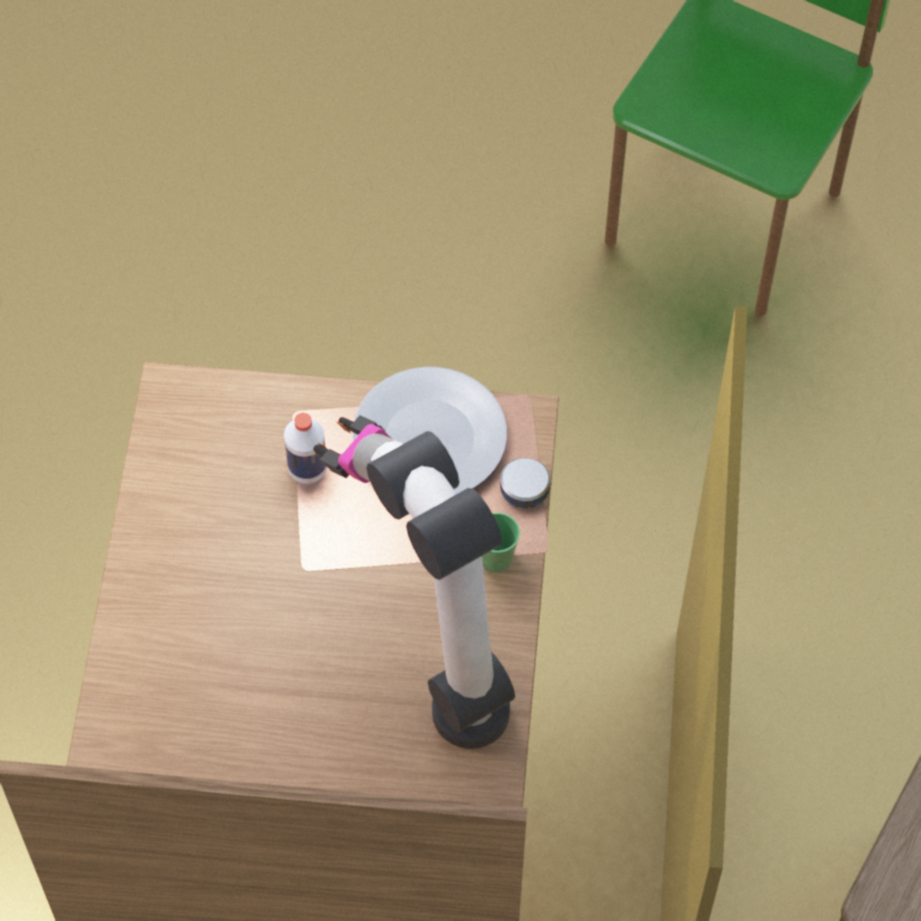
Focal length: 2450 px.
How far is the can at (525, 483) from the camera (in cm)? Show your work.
Real span ≈ 8.3 cm
Edges: (500, 483), (549, 483)
Apparent span = 549 - 500 = 49 px
Depth = focal length × real span / apparent span = 2450 × 8.3 / 49 = 415.0 cm
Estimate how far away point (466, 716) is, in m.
3.87
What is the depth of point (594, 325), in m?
5.45
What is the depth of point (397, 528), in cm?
416.7
